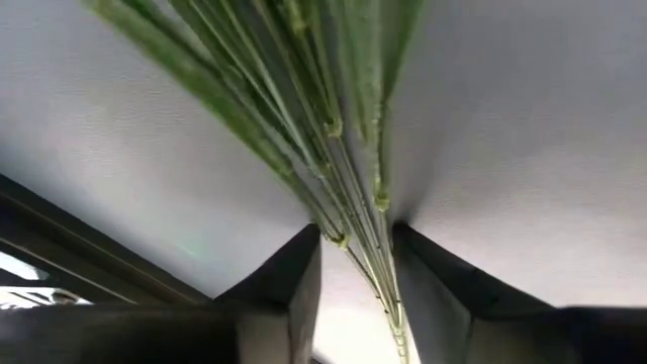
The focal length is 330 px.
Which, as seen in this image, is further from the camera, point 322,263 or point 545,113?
point 322,263

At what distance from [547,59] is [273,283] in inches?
2.68

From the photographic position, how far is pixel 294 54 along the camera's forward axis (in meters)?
0.07

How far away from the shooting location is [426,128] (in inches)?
2.93

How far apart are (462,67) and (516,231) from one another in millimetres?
58

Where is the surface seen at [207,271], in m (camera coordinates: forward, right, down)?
(0.144, -0.052, 0.038)

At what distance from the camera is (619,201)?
0.08 m

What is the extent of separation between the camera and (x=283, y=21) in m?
0.06

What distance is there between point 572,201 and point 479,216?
23 millimetres

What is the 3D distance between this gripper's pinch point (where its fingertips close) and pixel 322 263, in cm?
1.7

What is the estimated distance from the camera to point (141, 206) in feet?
0.38

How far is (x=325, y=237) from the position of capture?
10.6 centimetres

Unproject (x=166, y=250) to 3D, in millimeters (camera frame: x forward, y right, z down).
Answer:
(135, -67, 27)

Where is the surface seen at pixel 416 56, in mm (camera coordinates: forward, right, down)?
(62, 17, -24)

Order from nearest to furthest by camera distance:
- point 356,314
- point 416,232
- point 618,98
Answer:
point 618,98 < point 416,232 < point 356,314

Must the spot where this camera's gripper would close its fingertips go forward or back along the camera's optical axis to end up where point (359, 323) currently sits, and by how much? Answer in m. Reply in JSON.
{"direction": "forward", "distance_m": 0.043}

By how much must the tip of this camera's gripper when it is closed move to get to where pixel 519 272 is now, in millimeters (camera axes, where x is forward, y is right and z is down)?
(1, 55, 11)

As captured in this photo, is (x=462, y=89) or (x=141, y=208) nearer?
(x=462, y=89)

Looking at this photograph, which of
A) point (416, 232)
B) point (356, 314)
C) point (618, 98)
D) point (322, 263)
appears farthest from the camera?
point (356, 314)

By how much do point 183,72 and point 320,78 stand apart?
30mm

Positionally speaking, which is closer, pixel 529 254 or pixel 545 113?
pixel 545 113

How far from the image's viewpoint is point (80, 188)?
0.365 ft

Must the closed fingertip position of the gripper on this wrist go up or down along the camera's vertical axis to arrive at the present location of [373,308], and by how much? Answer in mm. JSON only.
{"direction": "down", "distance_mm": 35}

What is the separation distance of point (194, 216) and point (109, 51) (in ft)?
0.20

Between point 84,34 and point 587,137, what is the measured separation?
108 millimetres

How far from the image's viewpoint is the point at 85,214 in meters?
0.12

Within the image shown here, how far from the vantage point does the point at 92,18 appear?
0.219 feet
